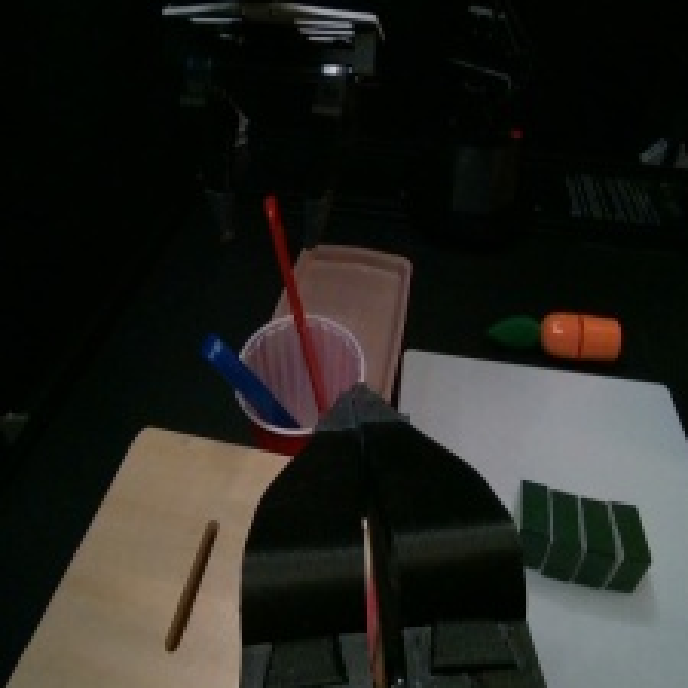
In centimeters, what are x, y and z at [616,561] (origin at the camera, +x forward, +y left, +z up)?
(31.9, -18.5, -11.1)

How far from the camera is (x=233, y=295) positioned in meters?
0.578

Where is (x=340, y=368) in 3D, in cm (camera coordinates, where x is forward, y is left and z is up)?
(36.6, 0.2, -1.4)

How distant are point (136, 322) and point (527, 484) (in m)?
0.438

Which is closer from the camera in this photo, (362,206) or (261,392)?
(261,392)

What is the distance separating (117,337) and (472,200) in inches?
18.12

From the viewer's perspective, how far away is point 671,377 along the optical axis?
0.474 metres

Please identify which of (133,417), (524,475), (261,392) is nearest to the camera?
(261,392)

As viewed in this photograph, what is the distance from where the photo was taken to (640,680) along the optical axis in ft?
1.003

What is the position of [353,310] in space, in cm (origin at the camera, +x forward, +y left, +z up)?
(55.0, -1.1, 2.9)

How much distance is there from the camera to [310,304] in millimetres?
559

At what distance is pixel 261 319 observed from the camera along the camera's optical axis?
54.7cm

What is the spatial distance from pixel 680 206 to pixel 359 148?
500 mm

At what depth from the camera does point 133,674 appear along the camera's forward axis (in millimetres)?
220

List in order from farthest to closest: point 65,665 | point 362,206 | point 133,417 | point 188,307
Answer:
point 362,206 → point 188,307 → point 133,417 → point 65,665

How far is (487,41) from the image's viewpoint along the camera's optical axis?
636 mm

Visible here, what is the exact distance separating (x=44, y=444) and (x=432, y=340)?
1.292 ft

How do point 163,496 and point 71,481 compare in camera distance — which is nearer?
point 163,496

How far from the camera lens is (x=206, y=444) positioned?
0.979 feet

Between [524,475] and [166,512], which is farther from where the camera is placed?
[524,475]

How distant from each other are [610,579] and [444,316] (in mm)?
268

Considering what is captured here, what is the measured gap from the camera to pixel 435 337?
1.703ft

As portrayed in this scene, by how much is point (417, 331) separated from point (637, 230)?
34.9 centimetres
